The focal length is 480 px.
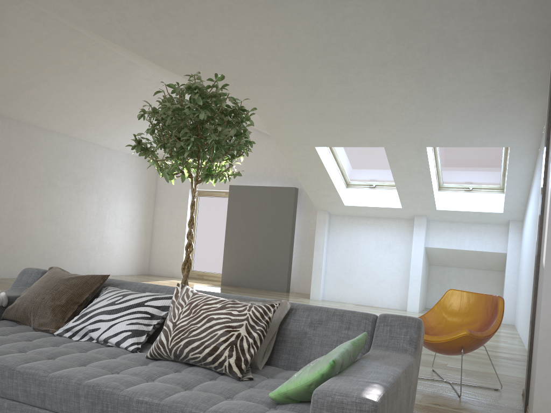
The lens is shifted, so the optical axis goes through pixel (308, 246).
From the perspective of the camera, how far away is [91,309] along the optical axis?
243 centimetres

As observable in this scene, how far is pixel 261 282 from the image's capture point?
10319 mm

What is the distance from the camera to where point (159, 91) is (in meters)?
3.11

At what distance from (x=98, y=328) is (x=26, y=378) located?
503 mm

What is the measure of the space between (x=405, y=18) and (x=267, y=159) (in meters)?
6.36

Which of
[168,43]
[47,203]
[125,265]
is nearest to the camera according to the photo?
[168,43]

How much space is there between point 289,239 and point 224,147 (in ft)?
23.8

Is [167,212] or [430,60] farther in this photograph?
[167,212]

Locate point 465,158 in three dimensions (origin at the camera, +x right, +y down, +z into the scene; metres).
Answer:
(2.38, -1.33, 7.24)

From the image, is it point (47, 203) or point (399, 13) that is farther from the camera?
point (47, 203)

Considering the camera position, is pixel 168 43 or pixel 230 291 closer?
pixel 168 43

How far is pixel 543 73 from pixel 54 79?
6.95m

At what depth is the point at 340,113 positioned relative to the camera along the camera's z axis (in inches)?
246

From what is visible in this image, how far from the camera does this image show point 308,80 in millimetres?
5790

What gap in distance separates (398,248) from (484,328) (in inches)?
199

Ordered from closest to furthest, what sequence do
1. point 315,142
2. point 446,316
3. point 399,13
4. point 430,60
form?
point 446,316, point 399,13, point 430,60, point 315,142

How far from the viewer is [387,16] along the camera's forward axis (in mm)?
4685

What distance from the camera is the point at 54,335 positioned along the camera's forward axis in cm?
248

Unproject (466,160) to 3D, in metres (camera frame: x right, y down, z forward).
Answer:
(2.41, -1.31, 7.29)

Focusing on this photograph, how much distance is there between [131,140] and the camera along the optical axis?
10.2m

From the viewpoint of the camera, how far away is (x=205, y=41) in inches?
219

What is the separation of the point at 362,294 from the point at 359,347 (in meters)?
7.17

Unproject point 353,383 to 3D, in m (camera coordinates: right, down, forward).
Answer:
(0.14, 0.44, 1.53)
